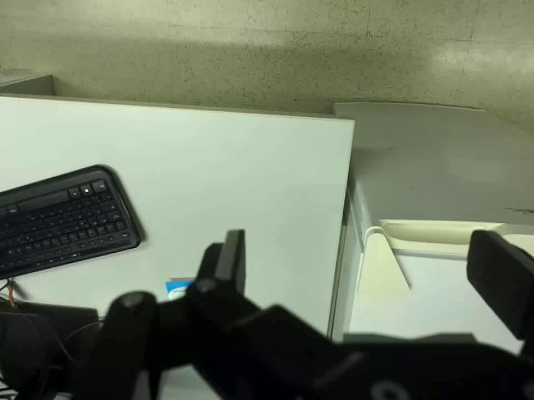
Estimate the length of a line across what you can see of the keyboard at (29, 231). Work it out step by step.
True size ≈ 17.3 cm
Endpoints: (18, 187), (39, 271)
Size in the image = √((39 − 18)² + (271 − 187)²) = 87 px
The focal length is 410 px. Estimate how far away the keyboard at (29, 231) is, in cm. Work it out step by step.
Depth = focal length × true size / size in the image = 410 × 17.3 / 87 = 81.5 cm
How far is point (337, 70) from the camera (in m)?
1.38
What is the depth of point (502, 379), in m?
0.08
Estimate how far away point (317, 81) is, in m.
1.41
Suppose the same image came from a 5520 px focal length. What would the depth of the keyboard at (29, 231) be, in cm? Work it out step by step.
Depth = focal length × true size / size in the image = 5520 × 17.3 / 87 = 1097.7 cm
